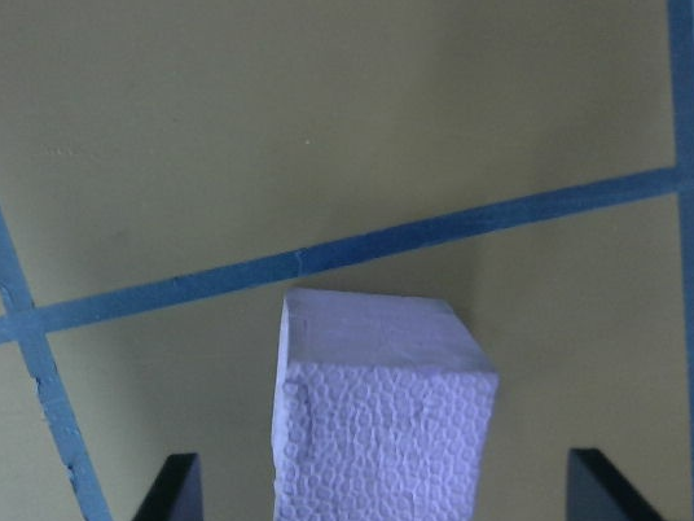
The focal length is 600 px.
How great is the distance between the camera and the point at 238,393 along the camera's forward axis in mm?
222

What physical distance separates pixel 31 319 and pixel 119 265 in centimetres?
3.7

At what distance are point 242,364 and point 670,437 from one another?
173 millimetres

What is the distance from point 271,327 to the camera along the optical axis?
0.710 feet

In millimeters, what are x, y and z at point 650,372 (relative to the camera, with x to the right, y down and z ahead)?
(118, 43, 235)

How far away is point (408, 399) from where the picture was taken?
0.516 ft

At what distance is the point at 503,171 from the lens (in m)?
0.208

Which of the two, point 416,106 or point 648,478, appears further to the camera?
point 648,478

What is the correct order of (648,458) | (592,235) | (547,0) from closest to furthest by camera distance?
(547,0)
(592,235)
(648,458)

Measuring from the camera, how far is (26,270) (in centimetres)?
20.3

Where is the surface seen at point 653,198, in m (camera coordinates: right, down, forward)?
(0.110, -0.022, 0.215)

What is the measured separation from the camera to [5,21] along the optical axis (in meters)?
0.181

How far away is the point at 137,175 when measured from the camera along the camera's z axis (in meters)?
0.198

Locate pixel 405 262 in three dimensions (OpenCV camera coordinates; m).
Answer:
(0.021, 0.001, 0.214)

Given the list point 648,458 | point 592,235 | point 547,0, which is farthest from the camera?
point 648,458

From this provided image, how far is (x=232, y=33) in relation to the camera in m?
0.188

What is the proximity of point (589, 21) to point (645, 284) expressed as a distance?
97 mm

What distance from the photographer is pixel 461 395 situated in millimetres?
158

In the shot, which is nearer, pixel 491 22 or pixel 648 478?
pixel 491 22

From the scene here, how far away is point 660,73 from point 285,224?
13.8 cm

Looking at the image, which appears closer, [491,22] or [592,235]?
[491,22]

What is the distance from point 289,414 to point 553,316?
117 mm

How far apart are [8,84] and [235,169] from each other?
0.248 ft
